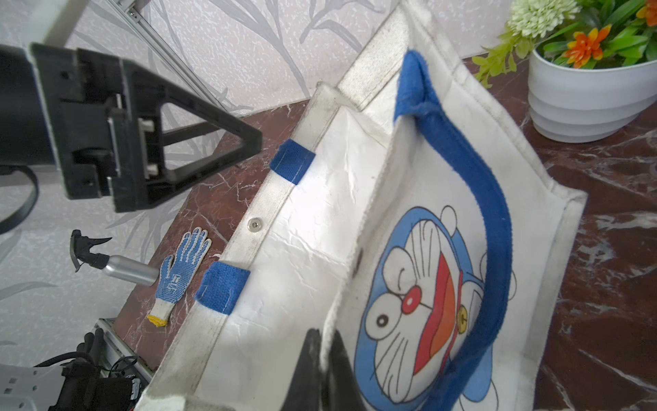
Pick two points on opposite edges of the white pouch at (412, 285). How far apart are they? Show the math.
Actual size ~ 32.2 cm
Opposite edges: (257, 194), (540, 360)
Size in the image = sqrt((540 - 257)**2 + (360 - 194)**2) = 328 px
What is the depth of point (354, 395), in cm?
6.2
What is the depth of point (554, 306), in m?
0.241
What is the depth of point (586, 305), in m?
0.231
